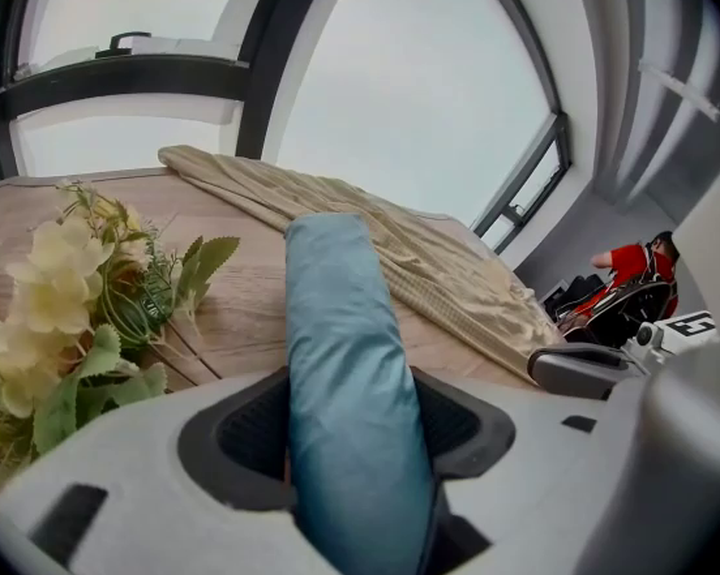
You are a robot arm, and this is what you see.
point (256,107) camera distance ... 0.344m.
point (436,440) range from camera ... 0.067m.
point (412,164) camera depth ... 0.795m.
closer: point (509,161) or point (198,206) ... Point (198,206).
estimated depth of point (184,267) ... 0.088m.
